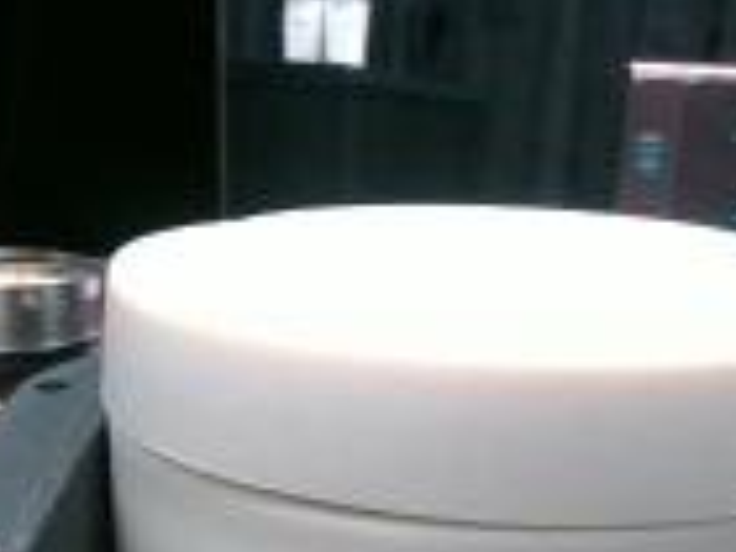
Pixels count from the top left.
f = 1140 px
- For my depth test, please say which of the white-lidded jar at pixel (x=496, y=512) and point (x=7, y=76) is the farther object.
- Point (x=7, y=76), I'd say.
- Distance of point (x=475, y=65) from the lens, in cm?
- 227.8 cm or so.
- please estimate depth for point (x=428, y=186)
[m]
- 1.977 m from the camera.
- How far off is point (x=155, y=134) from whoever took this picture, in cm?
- Point (x=155, y=134) sits about 141.5 cm away.
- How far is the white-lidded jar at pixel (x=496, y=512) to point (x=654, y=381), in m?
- Close to 0.011 m.
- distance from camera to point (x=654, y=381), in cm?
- Estimated at 6.3 cm.
